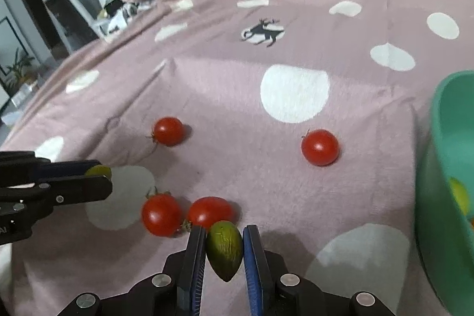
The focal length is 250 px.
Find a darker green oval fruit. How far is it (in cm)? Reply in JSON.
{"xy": [224, 248], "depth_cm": 10.9}
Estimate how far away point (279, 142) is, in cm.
21.3
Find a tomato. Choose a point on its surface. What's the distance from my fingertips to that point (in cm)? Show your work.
Where the fingertips would meet: at (225, 237), depth ≈ 12.9 cm
Tomato: at (321, 149), depth ≈ 17.6 cm
Ahead = object depth − fingertip depth = 17.6 − 12.9 = 4.7 cm
Right of the fingertips ≈ 7.1 cm
Down from the fingertips ≈ -5.0 cm
Distance = √(ahead² + right² + down²) = √(4.7² + 7.1² + (-5.0)²) = 9.9 cm
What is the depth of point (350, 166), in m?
0.170
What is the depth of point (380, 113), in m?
0.179
